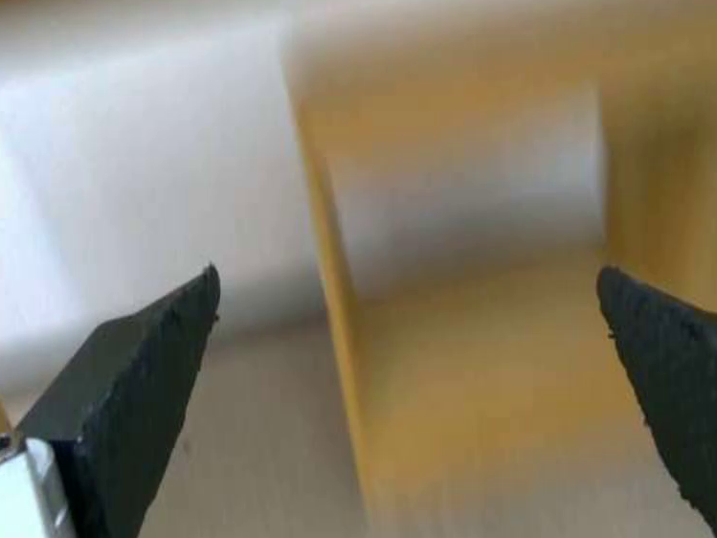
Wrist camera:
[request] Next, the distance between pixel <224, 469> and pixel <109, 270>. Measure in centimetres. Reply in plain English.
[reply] Close to 46.4 cm.
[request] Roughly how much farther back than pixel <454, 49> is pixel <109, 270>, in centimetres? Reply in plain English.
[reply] 57.1 cm more distance.
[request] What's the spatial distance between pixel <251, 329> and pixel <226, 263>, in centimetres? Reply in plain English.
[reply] It's about 13.9 cm.
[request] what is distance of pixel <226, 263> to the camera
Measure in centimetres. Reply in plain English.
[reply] The depth is 105.9 cm.
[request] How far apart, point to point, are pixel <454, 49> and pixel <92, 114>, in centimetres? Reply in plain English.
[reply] roughly 78.8 cm
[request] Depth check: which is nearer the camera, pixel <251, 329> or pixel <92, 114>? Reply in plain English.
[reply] Looks like pixel <92, 114>.
